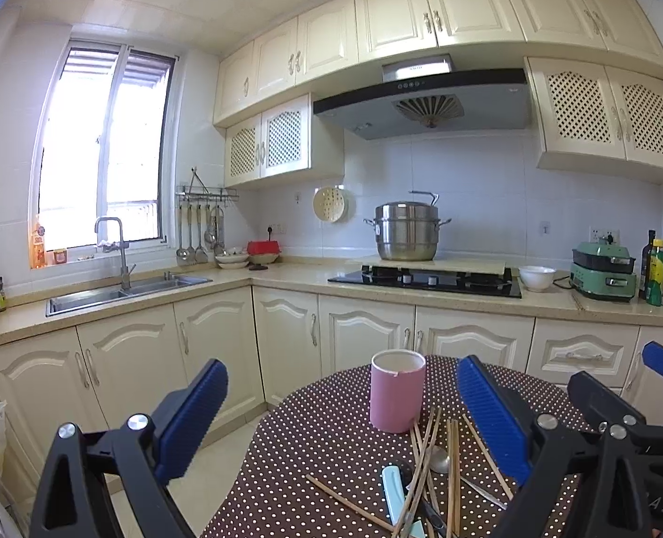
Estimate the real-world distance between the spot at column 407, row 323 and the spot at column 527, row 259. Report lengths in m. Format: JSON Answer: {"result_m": 0.79}
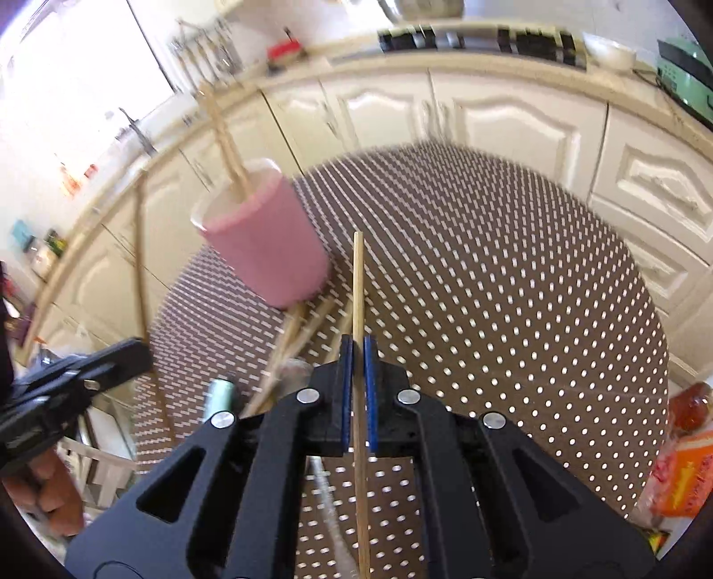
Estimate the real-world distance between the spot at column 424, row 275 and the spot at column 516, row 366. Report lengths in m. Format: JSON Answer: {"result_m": 0.12}
